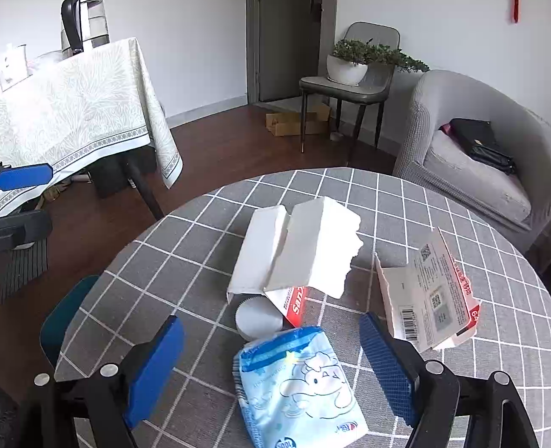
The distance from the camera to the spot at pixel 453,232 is twenty-four centimetres.
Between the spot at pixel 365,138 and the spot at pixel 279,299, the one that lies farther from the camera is the spot at pixel 365,138.
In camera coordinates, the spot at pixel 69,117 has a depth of forty-two centimetres.
